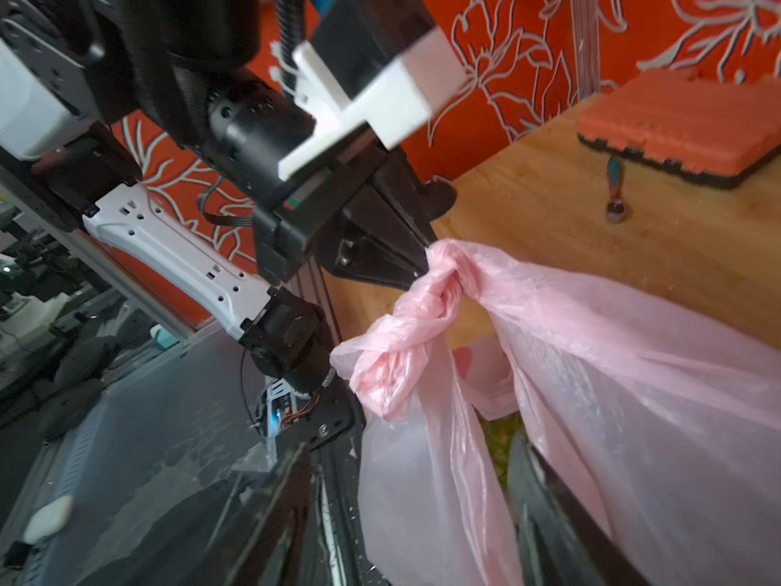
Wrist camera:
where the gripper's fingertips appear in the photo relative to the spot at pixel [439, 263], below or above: below
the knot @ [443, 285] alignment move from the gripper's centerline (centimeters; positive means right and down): 1.3, -0.9
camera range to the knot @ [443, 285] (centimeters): 15.6
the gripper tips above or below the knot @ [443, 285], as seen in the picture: below
